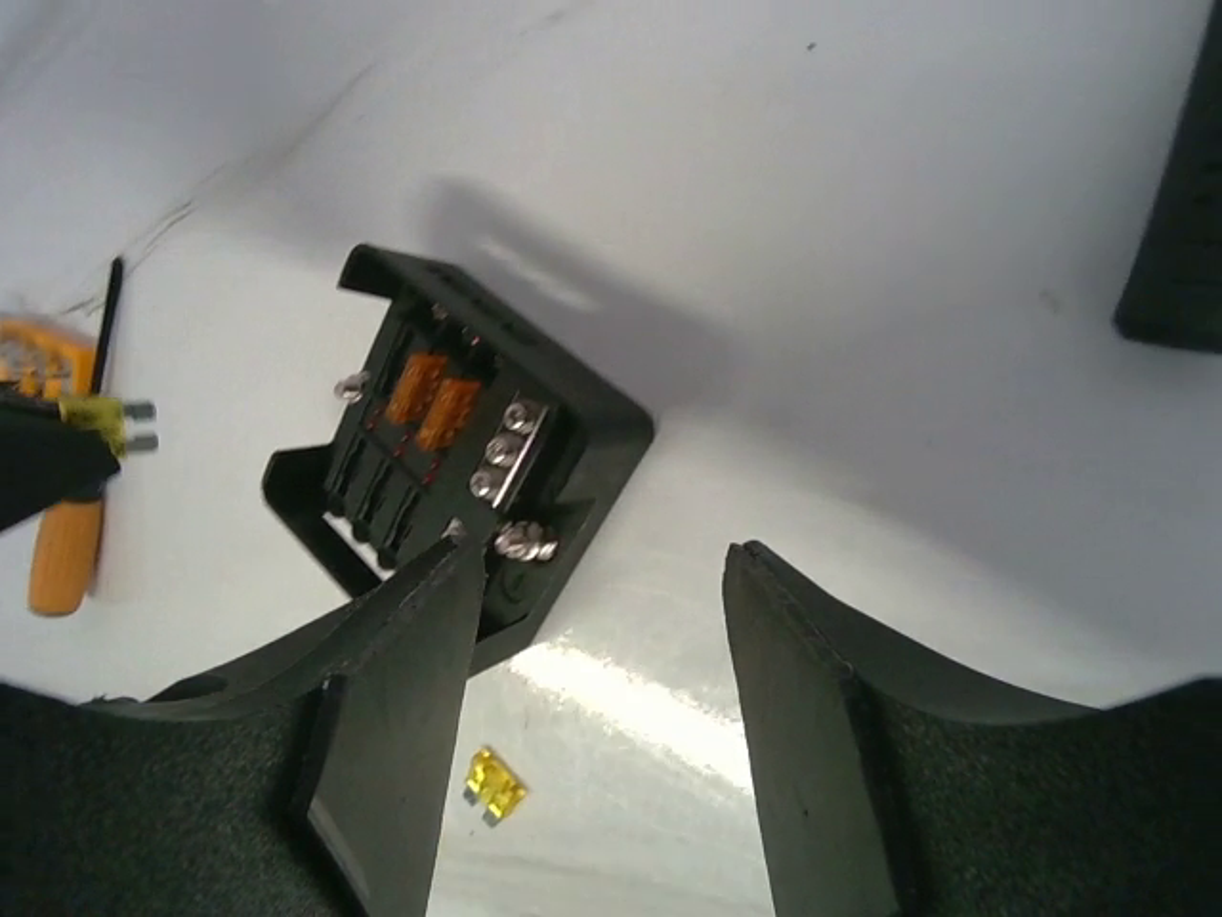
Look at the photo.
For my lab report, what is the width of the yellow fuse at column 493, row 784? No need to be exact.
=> I'd say 2 centimeters.
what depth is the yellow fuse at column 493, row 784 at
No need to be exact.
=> Close to 23 centimeters.
